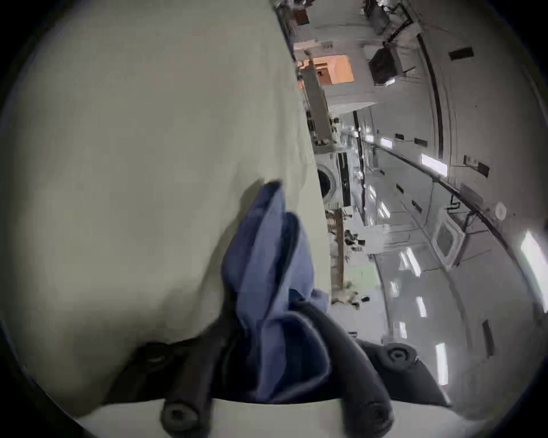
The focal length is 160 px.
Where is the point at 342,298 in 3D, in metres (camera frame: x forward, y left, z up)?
(3.691, -1.797, -2.076)

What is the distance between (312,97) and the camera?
118.1cm

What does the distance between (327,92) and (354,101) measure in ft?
3.401

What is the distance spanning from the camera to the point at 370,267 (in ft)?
16.825

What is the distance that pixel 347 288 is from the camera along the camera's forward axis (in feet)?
12.799

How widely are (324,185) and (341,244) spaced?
76.2 cm

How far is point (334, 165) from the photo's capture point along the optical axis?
1391 mm

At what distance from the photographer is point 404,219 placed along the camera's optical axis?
6.019 metres

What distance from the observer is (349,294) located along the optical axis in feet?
12.100

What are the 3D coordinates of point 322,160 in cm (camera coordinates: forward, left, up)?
(140.1, -44.3, 54.8)

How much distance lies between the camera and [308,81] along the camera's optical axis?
1090mm

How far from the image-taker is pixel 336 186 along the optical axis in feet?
4.900

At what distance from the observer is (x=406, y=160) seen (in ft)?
13.769

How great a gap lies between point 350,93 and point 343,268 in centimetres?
587.0

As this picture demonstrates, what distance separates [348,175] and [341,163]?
13.8 centimetres

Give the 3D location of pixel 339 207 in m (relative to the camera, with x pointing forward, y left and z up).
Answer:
(1.610, -0.682, 0.127)
